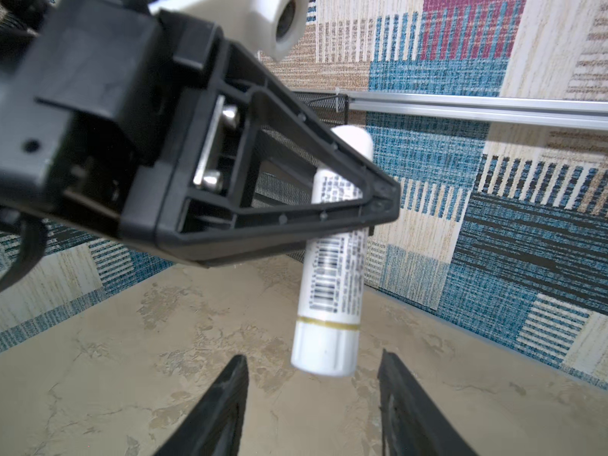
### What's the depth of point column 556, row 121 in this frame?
It's about 12.2 inches away.

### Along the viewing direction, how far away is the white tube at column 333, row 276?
3.7 inches or so.

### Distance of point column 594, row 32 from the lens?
It's roughly 11.8 inches from the lens.

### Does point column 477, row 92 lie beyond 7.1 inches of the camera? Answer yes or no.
yes

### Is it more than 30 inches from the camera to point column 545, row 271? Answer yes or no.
no

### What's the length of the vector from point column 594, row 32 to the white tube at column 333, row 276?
It's about 18.6 inches.

